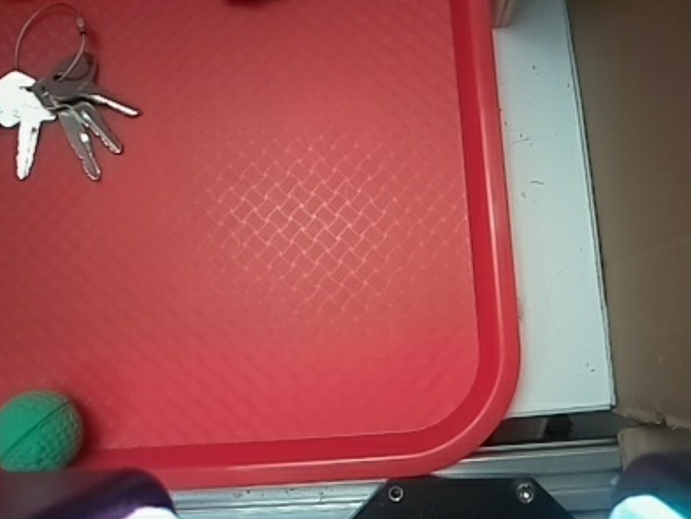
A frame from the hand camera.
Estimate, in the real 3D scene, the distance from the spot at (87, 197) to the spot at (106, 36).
9.0 centimeters
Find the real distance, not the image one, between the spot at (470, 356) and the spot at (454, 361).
0.8 centimeters
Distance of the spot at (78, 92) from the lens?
31.5 centimeters
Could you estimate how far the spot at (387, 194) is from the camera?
30.0 centimeters
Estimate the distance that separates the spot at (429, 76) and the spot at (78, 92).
18.6 centimeters
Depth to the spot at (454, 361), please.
28.6 centimeters
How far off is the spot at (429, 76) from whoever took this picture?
30.7 centimeters
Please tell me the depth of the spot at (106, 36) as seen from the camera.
32.2 centimeters
